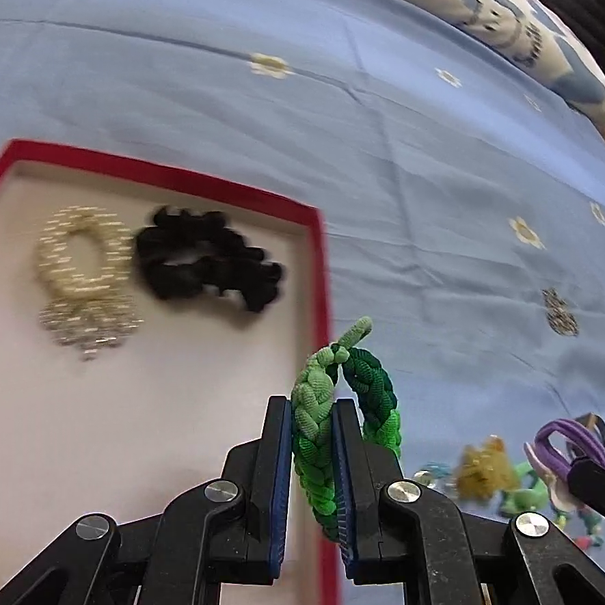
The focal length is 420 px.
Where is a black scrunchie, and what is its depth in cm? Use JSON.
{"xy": [209, 267], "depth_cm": 22.3}
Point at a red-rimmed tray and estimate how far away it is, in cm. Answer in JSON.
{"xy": [314, 236], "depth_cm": 27.0}
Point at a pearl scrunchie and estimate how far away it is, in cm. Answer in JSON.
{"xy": [83, 257], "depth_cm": 21.2}
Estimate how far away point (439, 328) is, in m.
0.301
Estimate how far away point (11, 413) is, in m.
0.158
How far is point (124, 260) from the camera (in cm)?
21.4
